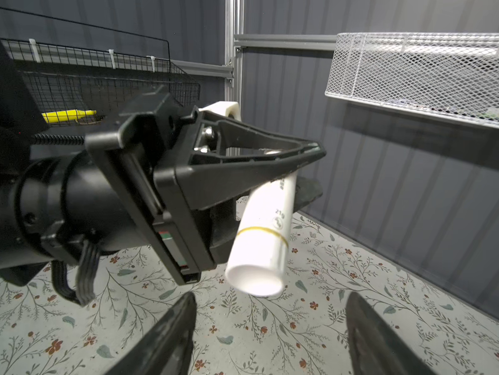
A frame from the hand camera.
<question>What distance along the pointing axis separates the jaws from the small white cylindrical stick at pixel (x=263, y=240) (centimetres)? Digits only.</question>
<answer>0.5</answer>
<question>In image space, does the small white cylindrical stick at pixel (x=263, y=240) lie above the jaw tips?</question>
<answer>Yes</answer>
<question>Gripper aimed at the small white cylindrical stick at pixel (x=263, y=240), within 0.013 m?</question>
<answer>No</answer>
